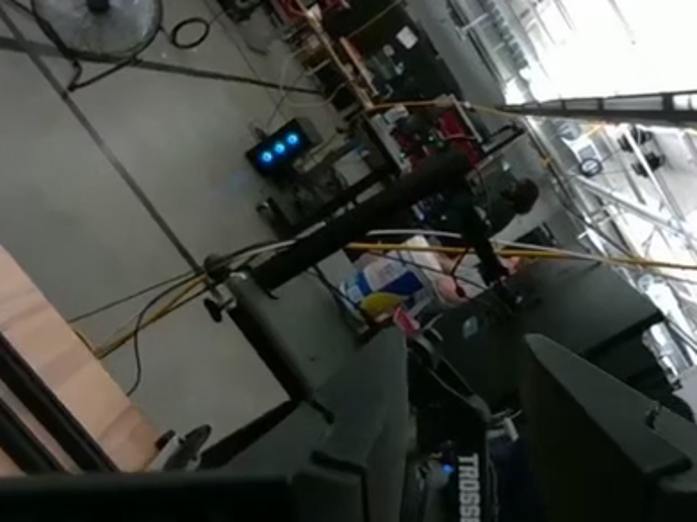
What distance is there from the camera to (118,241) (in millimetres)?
2494

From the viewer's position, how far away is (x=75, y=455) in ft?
2.18

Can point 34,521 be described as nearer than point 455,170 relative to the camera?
Yes

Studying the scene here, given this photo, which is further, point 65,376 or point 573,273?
point 573,273

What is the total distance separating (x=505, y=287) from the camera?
1.12m

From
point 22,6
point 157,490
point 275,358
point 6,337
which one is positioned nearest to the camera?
point 157,490

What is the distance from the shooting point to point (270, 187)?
4.21m

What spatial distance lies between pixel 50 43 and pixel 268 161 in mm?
1526

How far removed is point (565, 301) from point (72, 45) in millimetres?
2616

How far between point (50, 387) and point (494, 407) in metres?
0.59

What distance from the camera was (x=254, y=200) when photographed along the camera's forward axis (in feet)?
12.80

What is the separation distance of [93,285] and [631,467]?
2362 mm

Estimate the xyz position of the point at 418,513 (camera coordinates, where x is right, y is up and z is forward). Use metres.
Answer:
(0.136, -0.489, 1.107)

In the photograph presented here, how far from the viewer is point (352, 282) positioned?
125.0 centimetres

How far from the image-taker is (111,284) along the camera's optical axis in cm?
230.2

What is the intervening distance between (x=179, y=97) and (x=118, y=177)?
1.23 meters

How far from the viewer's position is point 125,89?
3.25 metres

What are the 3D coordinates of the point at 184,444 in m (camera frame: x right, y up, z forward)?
(-0.211, -0.239, 0.783)

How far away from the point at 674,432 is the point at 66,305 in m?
2.22

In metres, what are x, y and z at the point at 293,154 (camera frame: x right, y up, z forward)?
(-0.378, 0.758, 4.162)

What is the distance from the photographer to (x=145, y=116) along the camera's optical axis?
327.3cm

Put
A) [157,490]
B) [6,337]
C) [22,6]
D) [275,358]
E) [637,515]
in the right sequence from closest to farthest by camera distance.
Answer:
[157,490]
[637,515]
[6,337]
[275,358]
[22,6]

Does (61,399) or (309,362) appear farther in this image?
(309,362)
